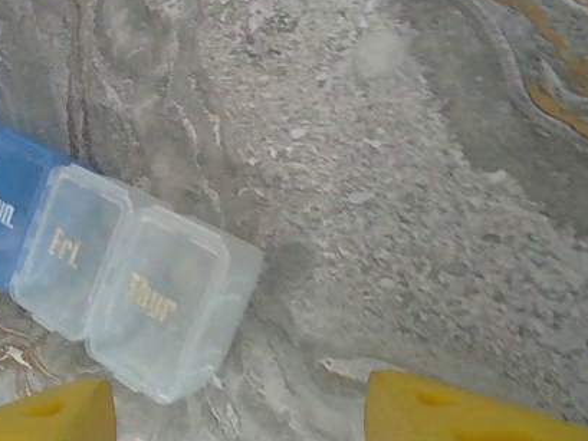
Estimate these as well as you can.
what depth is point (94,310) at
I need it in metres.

approx. 0.133 m

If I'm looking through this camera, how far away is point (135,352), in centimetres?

approx. 13.0 cm

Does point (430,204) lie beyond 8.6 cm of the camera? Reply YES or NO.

YES

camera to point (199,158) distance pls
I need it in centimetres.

approx. 15.1 cm

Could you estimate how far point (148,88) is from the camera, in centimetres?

approx. 15.9 cm

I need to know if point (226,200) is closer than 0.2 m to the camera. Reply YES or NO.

YES

